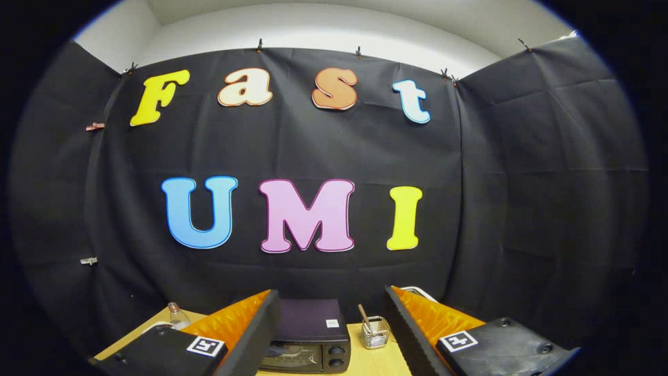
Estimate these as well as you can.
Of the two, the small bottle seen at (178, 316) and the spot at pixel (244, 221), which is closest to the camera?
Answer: The small bottle seen at (178, 316)
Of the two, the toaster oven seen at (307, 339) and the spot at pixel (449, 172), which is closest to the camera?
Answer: The toaster oven seen at (307, 339)
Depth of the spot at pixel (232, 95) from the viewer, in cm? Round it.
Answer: Around 86 cm
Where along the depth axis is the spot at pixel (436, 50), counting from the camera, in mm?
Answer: Around 1250 mm
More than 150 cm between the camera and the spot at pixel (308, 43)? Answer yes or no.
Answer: No
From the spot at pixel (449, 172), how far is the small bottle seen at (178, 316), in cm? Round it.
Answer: Around 128 cm
